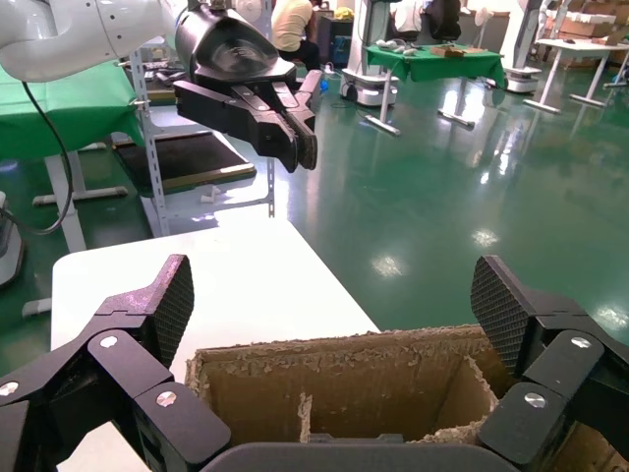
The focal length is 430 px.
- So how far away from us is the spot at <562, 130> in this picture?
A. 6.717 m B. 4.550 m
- B. 4.550 m
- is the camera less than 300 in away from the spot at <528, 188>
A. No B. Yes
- B. Yes
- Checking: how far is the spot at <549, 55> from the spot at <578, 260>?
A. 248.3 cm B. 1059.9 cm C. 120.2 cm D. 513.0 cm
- D. 513.0 cm
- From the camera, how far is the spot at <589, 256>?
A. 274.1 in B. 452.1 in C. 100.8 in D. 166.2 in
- C. 100.8 in
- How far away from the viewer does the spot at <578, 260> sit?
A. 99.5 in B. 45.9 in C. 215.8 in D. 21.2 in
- A. 99.5 in
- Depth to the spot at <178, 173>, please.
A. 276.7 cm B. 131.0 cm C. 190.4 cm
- C. 190.4 cm
